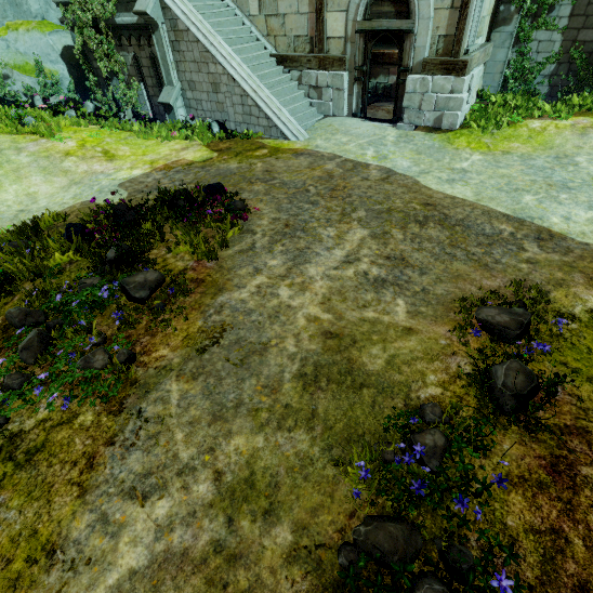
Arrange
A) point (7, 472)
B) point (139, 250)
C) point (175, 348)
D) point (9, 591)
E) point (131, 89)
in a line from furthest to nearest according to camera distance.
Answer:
point (131, 89), point (139, 250), point (175, 348), point (7, 472), point (9, 591)

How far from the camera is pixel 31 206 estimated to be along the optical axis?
854 cm

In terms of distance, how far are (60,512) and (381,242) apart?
5570 millimetres

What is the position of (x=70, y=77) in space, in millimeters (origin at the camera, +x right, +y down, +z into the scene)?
(-10135, -9879, 15742)

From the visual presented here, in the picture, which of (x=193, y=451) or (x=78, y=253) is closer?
(x=193, y=451)

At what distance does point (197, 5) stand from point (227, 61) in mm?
2530

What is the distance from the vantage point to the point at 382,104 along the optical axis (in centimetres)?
1253

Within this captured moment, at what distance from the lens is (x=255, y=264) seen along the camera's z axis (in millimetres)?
5858

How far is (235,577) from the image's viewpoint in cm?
273

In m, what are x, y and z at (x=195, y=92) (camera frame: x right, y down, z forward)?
(-3.40, -6.91, 11.71)

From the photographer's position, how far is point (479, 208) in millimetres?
6884

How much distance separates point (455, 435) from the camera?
3.29 m

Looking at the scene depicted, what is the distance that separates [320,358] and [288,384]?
20.9 inches

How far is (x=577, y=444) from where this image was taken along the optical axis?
3152 millimetres

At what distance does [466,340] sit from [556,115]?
31.8 ft

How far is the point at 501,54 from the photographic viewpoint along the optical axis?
11.6 m

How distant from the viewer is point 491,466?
3.09 m

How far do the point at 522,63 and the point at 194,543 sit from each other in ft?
52.6

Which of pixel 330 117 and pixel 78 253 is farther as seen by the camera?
pixel 330 117

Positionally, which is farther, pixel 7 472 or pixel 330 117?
pixel 330 117

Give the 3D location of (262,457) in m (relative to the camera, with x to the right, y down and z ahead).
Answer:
(-0.33, 1.56, 3.41)

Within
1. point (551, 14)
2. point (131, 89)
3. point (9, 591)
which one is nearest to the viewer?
point (9, 591)

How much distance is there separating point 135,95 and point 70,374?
43.6 feet
